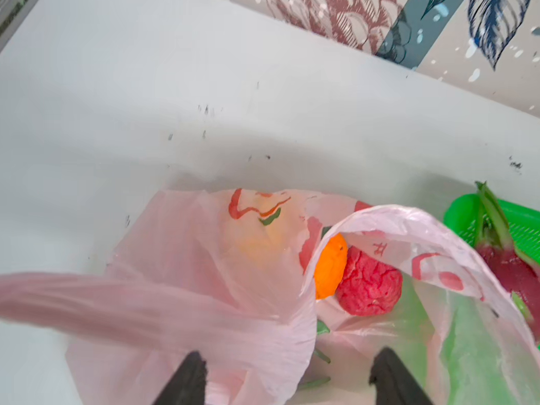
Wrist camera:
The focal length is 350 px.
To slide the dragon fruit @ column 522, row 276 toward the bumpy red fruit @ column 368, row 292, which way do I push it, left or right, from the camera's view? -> left
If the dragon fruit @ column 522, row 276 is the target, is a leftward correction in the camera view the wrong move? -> yes
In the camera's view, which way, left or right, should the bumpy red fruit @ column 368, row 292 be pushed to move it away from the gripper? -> right
